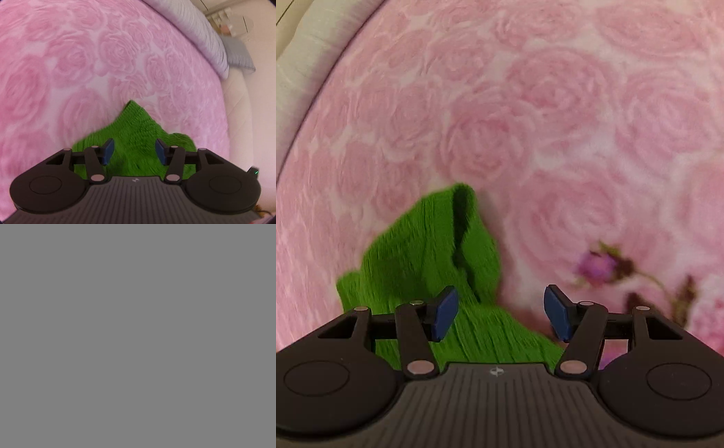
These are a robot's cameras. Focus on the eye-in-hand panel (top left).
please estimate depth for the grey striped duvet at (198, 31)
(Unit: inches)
approximately 22.8 inches
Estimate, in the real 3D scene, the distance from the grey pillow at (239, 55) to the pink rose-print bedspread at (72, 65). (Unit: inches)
approximately 51.7 inches
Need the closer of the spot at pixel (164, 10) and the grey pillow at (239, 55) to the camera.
the spot at pixel (164, 10)
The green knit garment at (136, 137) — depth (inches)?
approximately 9.3 inches
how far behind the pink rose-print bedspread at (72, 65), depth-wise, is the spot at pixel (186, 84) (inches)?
approximately 11.5 inches
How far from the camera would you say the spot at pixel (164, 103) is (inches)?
approximately 15.1 inches
